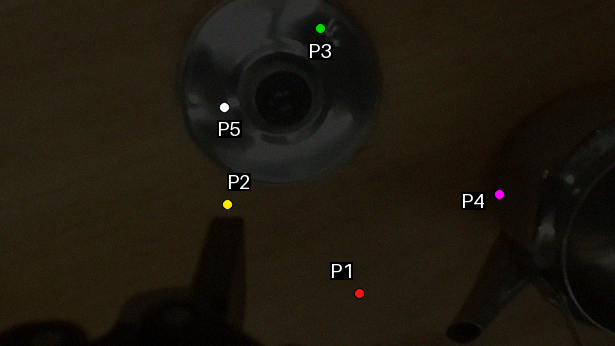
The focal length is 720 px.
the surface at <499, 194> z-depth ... 356 mm.
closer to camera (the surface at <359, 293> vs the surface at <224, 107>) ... The surface at <224, 107>.
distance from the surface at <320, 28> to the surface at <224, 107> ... 56 mm.
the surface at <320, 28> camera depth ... 323 mm.
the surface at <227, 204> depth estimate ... 362 mm.
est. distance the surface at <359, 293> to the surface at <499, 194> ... 91 mm.
